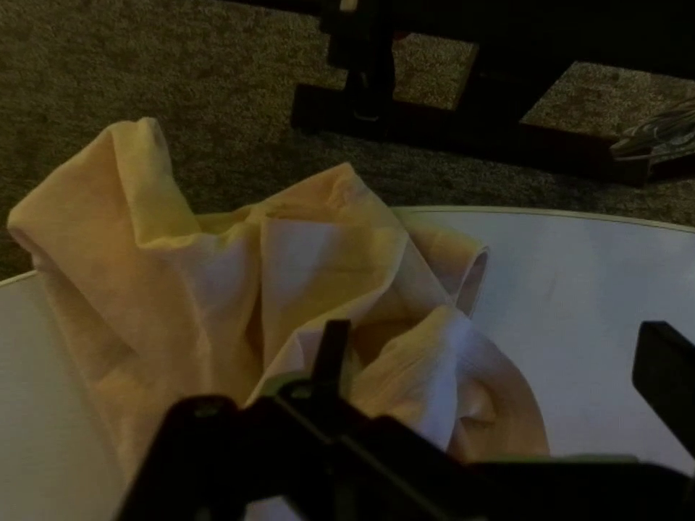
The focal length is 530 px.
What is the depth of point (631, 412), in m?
0.261
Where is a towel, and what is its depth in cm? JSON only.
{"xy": [194, 297], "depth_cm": 22.2}
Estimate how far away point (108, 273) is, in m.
0.242
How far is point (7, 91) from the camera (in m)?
1.012
